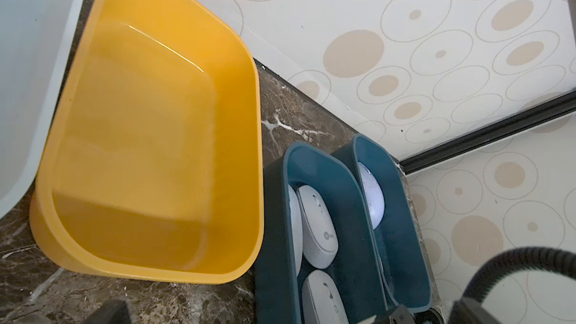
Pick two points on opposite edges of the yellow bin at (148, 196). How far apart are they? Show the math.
Actual size ≈ 16.4 cm
Opposite edges: (57, 108), (261, 149)
Size in pixels = sqrt((261 - 57)^2 + (149 - 108)^2) = 208 px
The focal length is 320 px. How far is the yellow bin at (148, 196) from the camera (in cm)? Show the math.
Distance from the camera = focal length * actual size / size in pixels = 320 * 16.4 / 208 = 25.2 cm
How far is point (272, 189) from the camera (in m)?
0.33
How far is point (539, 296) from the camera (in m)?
0.63
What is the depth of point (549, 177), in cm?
67.5
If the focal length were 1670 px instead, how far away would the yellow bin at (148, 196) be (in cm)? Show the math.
Distance from the camera = focal length * actual size / size in pixels = 1670 * 16.4 / 208 = 131.7 cm
